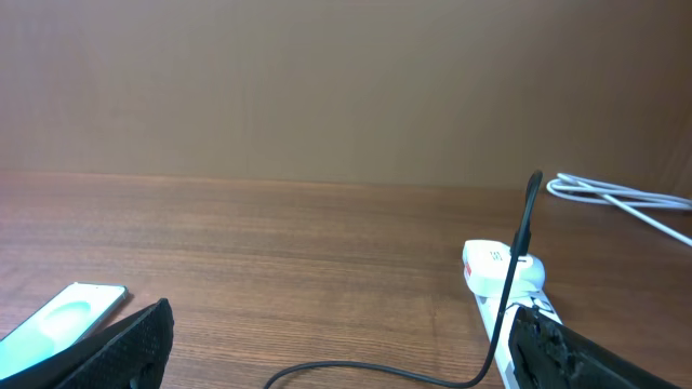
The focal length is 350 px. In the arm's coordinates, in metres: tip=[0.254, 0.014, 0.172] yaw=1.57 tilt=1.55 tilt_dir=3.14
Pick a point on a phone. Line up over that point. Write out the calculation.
Phone: pixel (70, 314)
Going straight down, the gripper lands: below the picture
Offset right in the picture ≈ -0.260 m
Offset up in the picture ≈ 0.178 m
Picture right, in the arm's axes = (cos(yaw), sin(yaw)) = (cos(1.57), sin(1.57)) = (0.001, 1.000)
Picture up, in the arm's axes = (-sin(yaw), cos(yaw)) = (-1.000, 0.001)
Move = offset right × picture right + offset up × picture up = -0.260 × (0.001, 1.000) + 0.178 × (-1.000, 0.001) = (-0.178, -0.260) m
New position = tip + move = (0.254, 0.014) + (-0.178, -0.260) = (0.076, -0.246) m
Length of the move = √((-0.178)² + (-0.260)²) = 0.315 m
Lined up already (within 0.02 m)? 0.315 ≥ 0.02, so no
